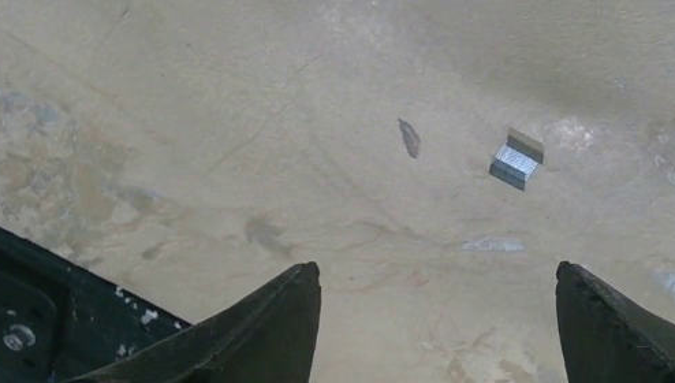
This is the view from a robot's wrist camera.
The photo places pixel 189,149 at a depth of 24 cm.
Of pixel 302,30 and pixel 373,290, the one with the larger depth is pixel 373,290.
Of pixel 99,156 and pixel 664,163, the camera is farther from pixel 99,156.
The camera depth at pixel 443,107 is 20 cm.
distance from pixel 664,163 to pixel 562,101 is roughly 4 cm
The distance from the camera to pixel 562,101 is 18 cm.
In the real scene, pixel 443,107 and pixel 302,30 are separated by 5 cm, point to point.
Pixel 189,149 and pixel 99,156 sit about 4 cm from each other.
